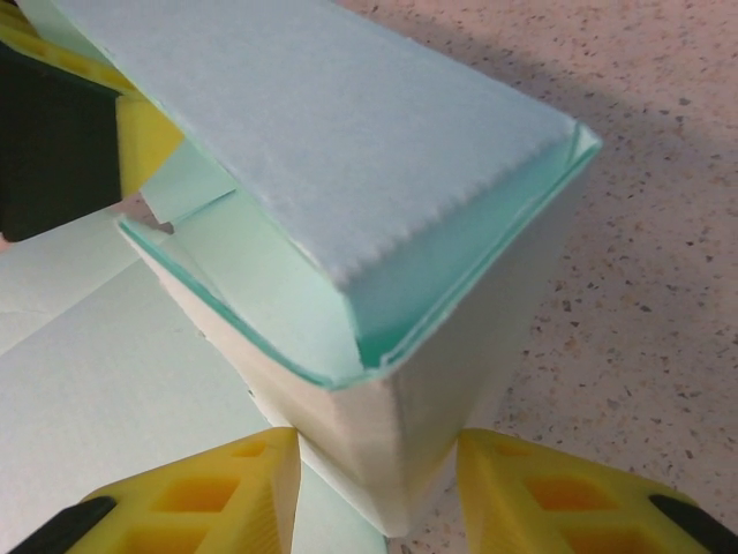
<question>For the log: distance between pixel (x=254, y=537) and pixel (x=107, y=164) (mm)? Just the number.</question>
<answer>124</answer>
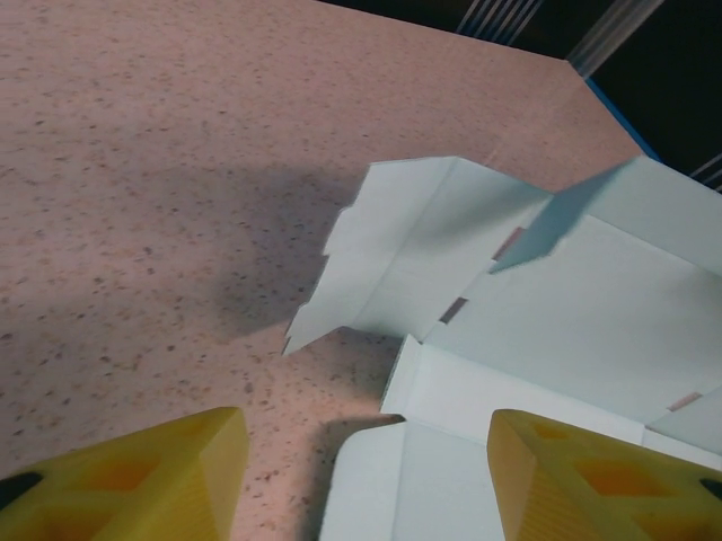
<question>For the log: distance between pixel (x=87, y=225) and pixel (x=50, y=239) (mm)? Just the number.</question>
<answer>17</answer>
